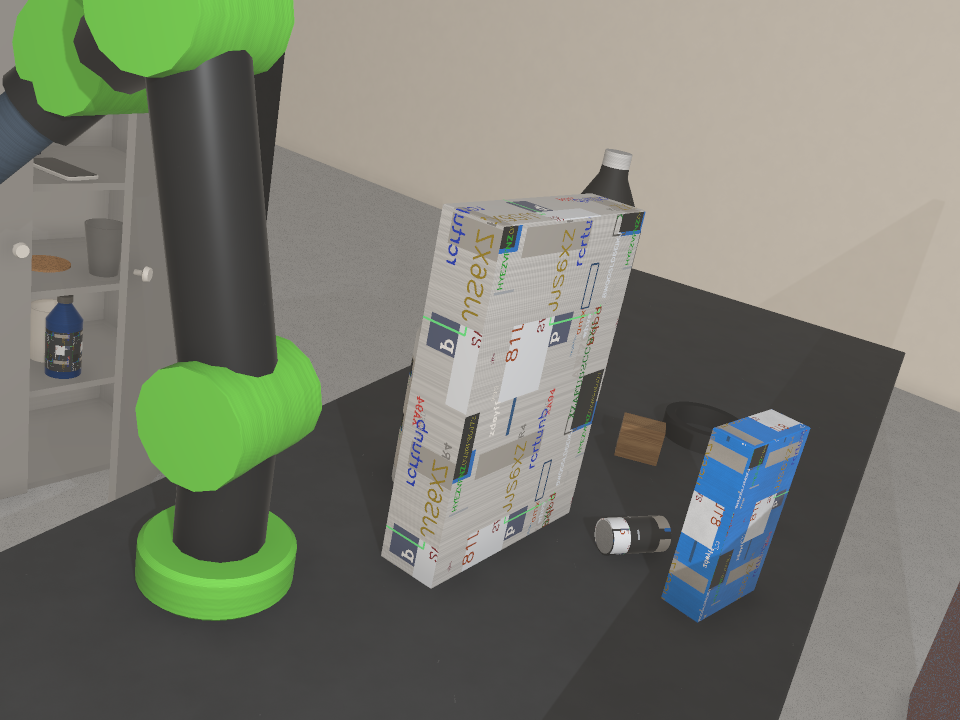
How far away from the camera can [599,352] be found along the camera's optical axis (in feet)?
2.71

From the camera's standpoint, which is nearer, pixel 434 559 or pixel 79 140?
pixel 434 559

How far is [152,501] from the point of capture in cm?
78.7

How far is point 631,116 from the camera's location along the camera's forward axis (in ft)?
13.73

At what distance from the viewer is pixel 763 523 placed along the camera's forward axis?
78.8cm

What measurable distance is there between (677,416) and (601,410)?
94 mm

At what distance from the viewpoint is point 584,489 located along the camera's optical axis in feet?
3.13

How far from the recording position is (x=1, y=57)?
154.6 centimetres

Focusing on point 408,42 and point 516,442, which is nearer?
point 516,442

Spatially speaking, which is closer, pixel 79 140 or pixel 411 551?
pixel 411 551

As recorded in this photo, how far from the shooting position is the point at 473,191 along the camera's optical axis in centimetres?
485.2

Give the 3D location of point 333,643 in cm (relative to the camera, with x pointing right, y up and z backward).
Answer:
(-10.3, -20.0, -66.5)

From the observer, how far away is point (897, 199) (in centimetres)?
350.9

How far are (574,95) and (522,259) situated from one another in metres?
3.89

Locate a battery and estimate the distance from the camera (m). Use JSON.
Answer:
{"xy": [632, 535], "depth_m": 0.834}

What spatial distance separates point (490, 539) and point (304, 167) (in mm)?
4838

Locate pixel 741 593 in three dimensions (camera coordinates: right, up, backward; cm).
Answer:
(22.6, -20.2, -81.6)

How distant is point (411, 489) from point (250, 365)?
0.18 meters
